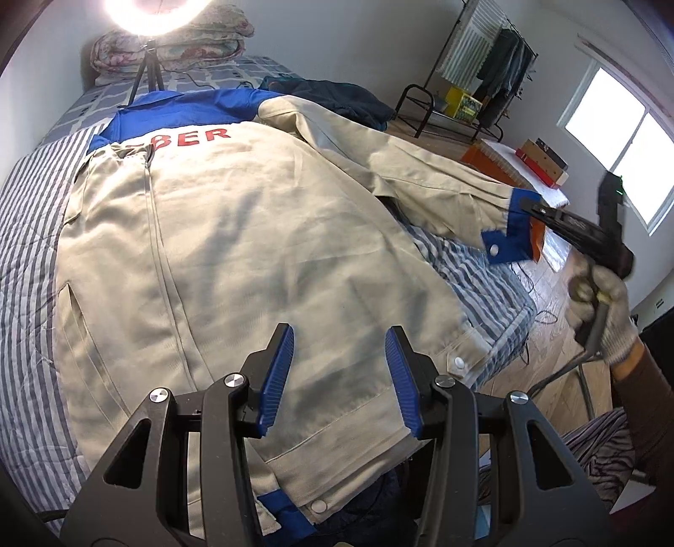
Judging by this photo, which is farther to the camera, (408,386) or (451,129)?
(451,129)

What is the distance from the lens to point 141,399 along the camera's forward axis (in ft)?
0.46

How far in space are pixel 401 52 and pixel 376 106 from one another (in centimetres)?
167.3

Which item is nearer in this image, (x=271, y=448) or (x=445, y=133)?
(x=271, y=448)

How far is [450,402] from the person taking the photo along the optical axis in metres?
0.07

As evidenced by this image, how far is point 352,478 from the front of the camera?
0.525 feet

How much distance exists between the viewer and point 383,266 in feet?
1.04

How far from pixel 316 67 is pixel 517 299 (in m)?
1.85

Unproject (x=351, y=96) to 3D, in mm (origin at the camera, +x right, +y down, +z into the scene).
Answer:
(34, -446, 575)

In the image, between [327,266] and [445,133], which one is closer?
[327,266]

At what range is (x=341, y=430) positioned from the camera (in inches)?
7.33

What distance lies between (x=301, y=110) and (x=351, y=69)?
1.63 metres

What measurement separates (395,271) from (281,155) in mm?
265

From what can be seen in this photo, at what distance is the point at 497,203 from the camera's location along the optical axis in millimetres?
305

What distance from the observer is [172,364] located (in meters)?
0.17

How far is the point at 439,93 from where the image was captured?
1.87 m

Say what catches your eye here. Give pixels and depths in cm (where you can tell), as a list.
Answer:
- orange bench (510, 168): 139.0 cm
- clothes rack (484, 67): 149.7 cm
- tripod (146, 63)
- cuff (508, 240): 31.0 cm
- large beige jacket (236, 252): 26.0 cm
- striped bed (25, 235)

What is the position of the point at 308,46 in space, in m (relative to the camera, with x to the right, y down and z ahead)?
(-0.198, -1.451, 1.244)
